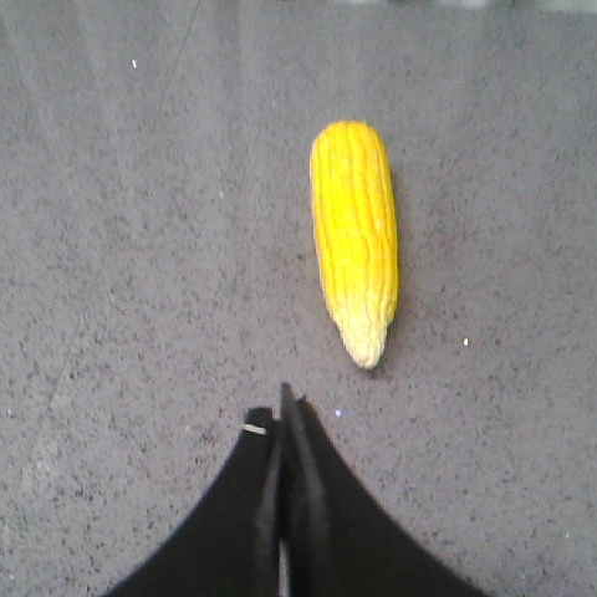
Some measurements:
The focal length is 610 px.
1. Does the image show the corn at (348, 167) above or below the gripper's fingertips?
above
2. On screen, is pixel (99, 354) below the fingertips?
no
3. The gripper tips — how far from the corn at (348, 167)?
11.0 inches
